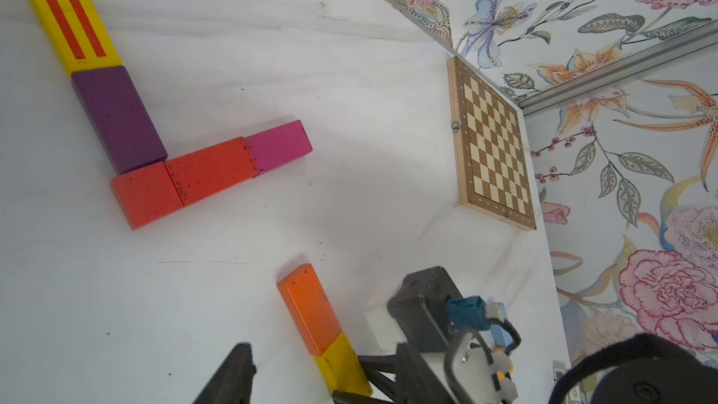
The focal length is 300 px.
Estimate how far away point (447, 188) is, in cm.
42.8
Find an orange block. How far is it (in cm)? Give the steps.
Location: (300, 288)
Endpoints: (292, 272), (328, 346)
Size in the image = √((328 - 292)² + (346 - 272)²) = 82 px
Real size ≈ 6.2 cm
Distance = focal length · real size / size in the image = 300 · 6.2 / 82 = 22.7 cm
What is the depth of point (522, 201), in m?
0.550
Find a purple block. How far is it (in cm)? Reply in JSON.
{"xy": [106, 90], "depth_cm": 18.1}
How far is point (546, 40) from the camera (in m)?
0.591
